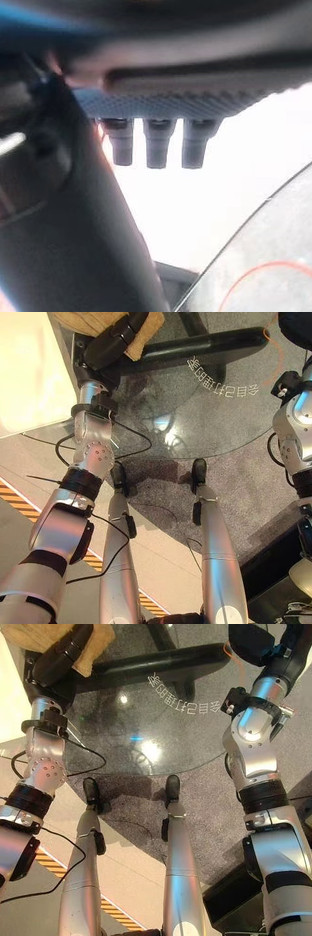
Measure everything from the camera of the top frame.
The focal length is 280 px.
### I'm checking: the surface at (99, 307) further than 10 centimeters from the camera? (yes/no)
no

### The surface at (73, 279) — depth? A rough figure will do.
6 centimeters

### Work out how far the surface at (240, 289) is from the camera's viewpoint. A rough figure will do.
30 centimeters

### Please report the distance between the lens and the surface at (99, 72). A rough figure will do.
6 centimeters

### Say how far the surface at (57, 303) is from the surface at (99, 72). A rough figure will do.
5 centimeters

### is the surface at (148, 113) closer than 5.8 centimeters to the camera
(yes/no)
no

